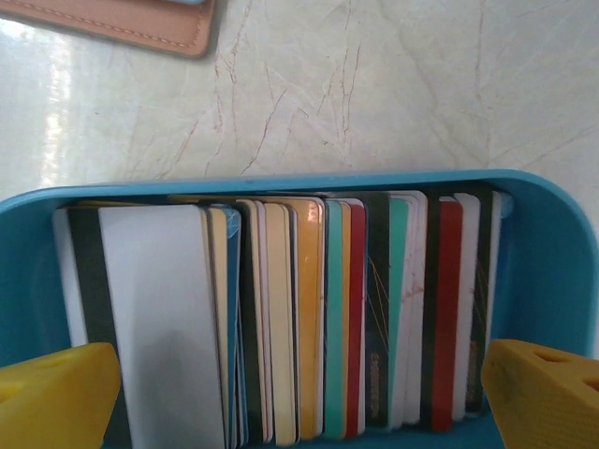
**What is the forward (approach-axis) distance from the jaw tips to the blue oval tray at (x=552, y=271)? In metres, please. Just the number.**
0.039

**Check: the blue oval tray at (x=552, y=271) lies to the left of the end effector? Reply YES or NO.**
NO

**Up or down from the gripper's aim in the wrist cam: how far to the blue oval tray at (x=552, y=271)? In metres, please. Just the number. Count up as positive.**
0.002

